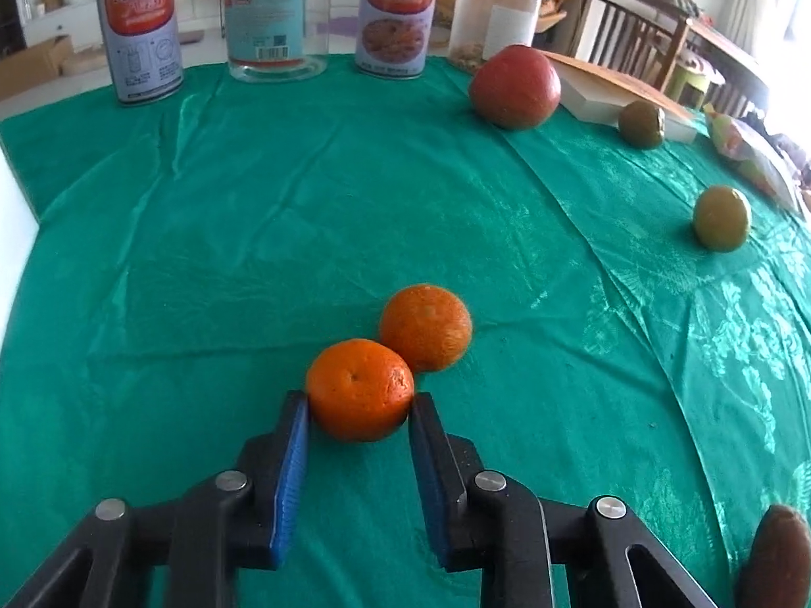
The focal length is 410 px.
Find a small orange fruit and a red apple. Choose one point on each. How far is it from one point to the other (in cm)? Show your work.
Small orange fruit: at (360, 385), depth ≈ 11.2 cm
Red apple: at (513, 91), depth ≈ 23.4 cm
Offset across the image ≈ 19.5 cm
Depth offset = 23.4 - 11.2 = 12.2 cm
Distance = √(offset across the image² + depth offset²) = √(19.5² + 12.2²) = 23.0 cm
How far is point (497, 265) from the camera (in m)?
0.183
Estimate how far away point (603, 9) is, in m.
1.460
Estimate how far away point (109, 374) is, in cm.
13.4
